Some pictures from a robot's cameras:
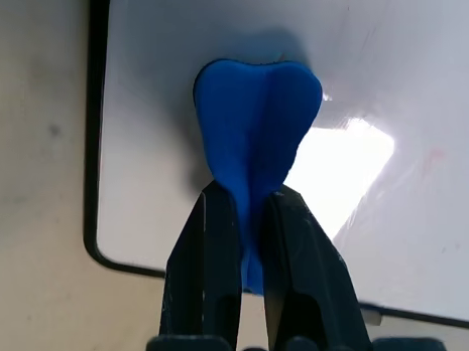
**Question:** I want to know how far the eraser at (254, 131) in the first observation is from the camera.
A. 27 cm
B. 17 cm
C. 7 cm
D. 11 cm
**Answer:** D. 11 cm

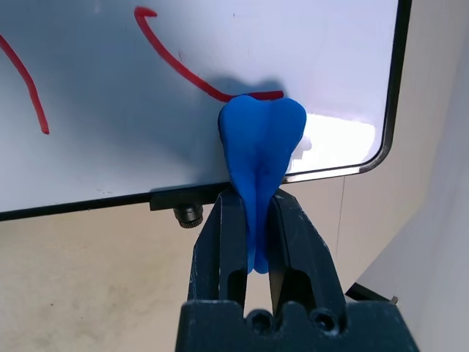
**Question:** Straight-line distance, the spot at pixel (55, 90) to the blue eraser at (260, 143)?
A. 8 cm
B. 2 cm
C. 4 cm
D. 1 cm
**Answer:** A. 8 cm

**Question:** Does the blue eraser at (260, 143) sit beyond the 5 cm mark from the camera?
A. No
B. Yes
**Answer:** B. Yes

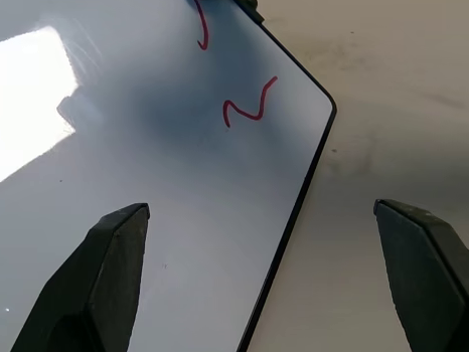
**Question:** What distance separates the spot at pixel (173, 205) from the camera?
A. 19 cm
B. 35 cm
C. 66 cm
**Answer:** A. 19 cm

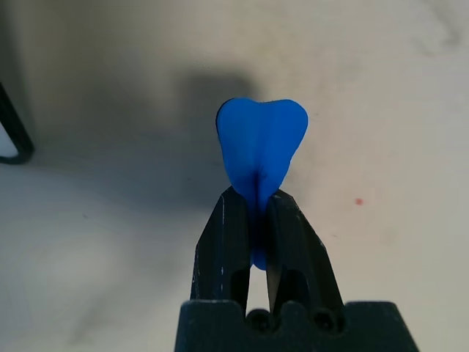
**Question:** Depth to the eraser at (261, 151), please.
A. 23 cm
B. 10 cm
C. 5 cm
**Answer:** B. 10 cm

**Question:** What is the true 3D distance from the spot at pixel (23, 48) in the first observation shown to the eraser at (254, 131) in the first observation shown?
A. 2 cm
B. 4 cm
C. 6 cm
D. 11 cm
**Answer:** C. 6 cm

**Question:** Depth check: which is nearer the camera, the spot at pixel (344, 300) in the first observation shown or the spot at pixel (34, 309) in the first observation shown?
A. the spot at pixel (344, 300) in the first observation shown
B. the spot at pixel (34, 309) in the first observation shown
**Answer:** A. the spot at pixel (344, 300) in the first observation shown

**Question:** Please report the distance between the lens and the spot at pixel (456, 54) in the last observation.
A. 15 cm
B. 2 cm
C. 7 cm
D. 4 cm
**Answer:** A. 15 cm

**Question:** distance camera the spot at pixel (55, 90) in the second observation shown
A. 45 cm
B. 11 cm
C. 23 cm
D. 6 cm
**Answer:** B. 11 cm

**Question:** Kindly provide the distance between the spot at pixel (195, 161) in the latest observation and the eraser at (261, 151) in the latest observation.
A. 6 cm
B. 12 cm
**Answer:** A. 6 cm

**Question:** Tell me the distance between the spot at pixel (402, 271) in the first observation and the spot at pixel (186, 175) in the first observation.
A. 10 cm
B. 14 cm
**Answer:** A. 10 cm

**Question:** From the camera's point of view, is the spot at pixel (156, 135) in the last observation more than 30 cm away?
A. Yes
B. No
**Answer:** B. No

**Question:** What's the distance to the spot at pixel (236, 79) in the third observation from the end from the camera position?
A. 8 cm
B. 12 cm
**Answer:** B. 12 cm

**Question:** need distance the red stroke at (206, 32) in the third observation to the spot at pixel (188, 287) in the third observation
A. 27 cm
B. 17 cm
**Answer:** B. 17 cm

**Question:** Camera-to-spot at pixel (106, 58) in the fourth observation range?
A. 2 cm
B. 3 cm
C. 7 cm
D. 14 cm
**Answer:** D. 14 cm

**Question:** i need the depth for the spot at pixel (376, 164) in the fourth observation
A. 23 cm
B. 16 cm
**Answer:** B. 16 cm

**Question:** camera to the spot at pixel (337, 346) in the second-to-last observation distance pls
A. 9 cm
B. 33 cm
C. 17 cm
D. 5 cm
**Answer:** C. 17 cm

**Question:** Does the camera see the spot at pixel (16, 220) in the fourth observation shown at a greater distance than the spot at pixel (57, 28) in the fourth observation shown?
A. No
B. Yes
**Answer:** B. Yes

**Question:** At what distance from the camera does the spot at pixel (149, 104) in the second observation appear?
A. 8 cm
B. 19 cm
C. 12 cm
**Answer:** C. 12 cm

